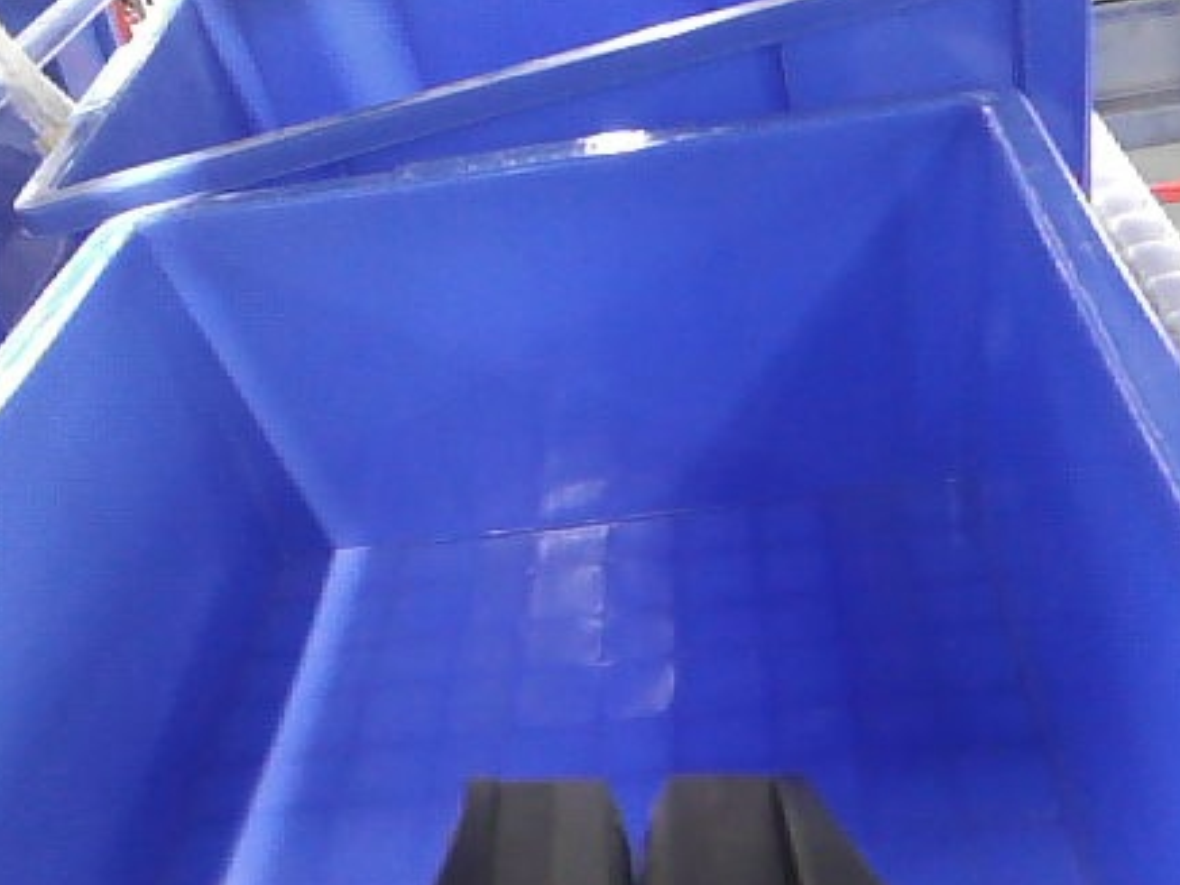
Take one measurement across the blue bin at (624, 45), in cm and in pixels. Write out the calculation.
Actual size: about 51.6 cm
Endpoints: (101, 78), (1087, 17)
Apparent size = sqrt((1087 - 101)^2 + (78 - 17)^2) = 988 px
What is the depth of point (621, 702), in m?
0.517
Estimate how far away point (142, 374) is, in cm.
52.0
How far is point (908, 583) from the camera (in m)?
0.545
